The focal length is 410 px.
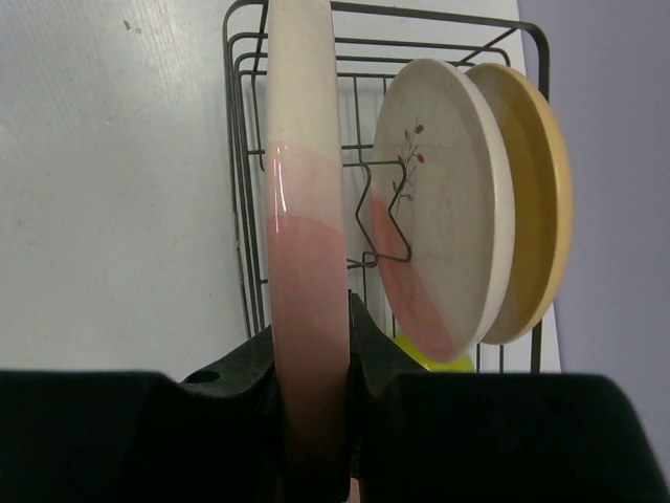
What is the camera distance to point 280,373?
0.258 feet

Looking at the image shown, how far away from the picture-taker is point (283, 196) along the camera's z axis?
8.0 centimetres

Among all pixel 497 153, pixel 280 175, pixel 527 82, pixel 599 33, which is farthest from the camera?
pixel 599 33

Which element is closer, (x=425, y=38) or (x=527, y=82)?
(x=527, y=82)

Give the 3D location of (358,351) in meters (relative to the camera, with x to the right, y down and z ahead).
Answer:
(0.003, 0.022, 0.090)

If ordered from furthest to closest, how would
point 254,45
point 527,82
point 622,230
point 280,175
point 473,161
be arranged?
1. point 622,230
2. point 254,45
3. point 527,82
4. point 473,161
5. point 280,175

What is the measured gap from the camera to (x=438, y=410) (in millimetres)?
32

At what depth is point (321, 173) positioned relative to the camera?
0.083 m

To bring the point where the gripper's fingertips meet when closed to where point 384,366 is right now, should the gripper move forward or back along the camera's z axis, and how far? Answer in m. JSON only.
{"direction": "back", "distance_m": 0.068}

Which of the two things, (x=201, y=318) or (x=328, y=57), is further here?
(x=201, y=318)

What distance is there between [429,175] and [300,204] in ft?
0.729

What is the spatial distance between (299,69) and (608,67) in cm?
40.6

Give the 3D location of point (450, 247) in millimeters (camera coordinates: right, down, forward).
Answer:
(70, -1, 267)

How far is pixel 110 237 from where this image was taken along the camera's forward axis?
1.069 ft

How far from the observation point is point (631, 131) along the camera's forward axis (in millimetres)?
377

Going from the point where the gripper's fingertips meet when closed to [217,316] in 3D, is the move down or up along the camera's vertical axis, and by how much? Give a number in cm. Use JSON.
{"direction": "down", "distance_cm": 4.2}

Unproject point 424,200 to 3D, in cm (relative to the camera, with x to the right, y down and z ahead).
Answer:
(5.9, -3.5, 29.8)

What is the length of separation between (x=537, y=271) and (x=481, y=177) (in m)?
0.068

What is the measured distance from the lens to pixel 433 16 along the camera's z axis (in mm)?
282

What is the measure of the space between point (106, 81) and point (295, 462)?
1.087ft

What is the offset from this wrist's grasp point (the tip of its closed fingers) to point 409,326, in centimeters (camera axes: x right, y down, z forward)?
(6.0, 4.5, 18.8)

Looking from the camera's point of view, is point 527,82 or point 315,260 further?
point 527,82

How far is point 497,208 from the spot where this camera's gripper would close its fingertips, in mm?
108

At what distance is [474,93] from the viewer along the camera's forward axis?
0.718ft

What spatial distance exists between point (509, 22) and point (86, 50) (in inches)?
12.37

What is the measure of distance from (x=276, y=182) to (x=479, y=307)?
17.8 cm

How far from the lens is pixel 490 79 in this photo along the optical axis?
0.888 ft
